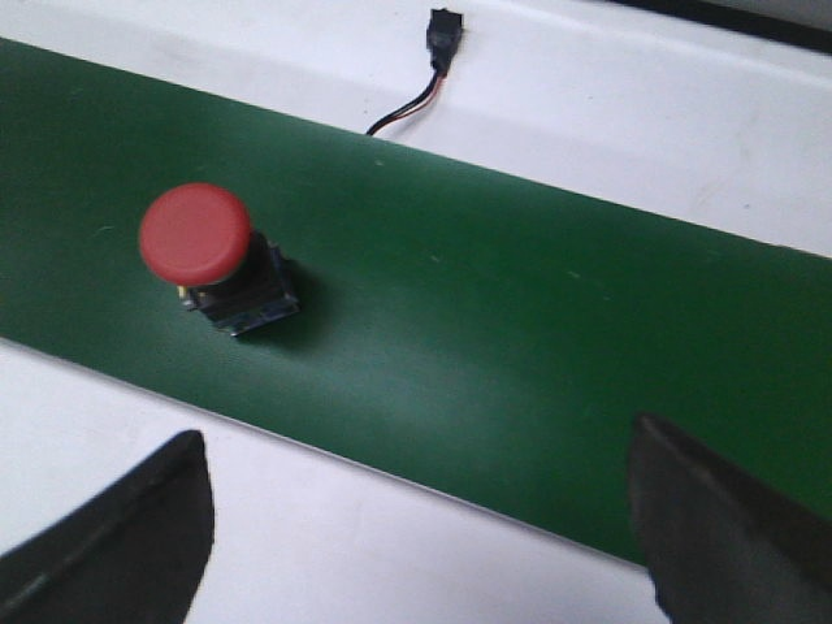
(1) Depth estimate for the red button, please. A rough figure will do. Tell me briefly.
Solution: 8 inches, roughly.
